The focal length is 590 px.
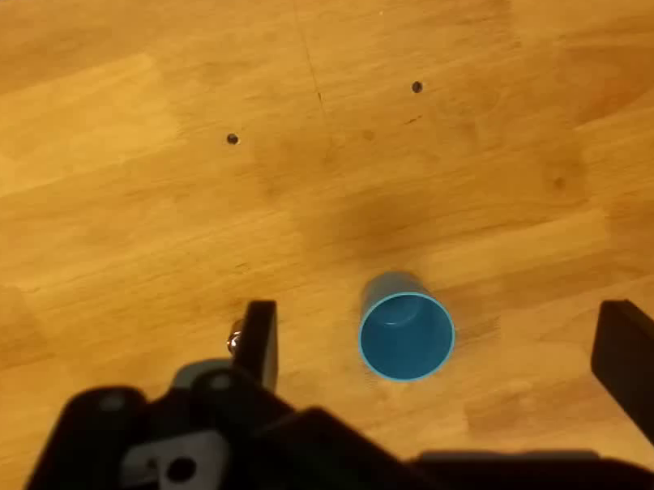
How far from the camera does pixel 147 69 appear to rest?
0.490 meters

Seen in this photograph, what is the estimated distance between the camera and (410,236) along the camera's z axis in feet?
1.736

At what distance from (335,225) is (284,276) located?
0.220 ft

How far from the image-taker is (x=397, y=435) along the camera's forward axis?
1.915 ft

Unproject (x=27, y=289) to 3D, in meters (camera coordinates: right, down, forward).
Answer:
(-0.273, 0.041, 0.544)

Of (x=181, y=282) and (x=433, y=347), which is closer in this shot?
(x=433, y=347)

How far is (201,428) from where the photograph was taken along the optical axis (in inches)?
4.27

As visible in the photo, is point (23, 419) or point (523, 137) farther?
point (23, 419)

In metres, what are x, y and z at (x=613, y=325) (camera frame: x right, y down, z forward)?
(0.074, 0.021, 0.152)

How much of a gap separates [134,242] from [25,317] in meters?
0.129

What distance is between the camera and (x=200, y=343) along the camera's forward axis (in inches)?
21.98

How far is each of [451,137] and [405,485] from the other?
454 millimetres

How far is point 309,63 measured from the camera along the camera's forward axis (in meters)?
0.488

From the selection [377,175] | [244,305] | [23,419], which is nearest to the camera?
[377,175]

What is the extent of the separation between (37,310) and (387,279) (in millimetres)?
323

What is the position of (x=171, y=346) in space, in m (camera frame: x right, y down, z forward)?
(-0.146, 0.096, 0.560)

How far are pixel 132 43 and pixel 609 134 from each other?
0.402m

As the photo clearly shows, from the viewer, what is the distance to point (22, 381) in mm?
571

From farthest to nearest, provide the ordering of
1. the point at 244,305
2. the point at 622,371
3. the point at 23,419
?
1. the point at 23,419
2. the point at 244,305
3. the point at 622,371

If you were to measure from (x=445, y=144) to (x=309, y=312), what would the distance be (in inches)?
7.62

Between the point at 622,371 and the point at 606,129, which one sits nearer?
the point at 622,371

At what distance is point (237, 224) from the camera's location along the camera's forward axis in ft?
1.727

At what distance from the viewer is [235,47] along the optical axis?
485mm
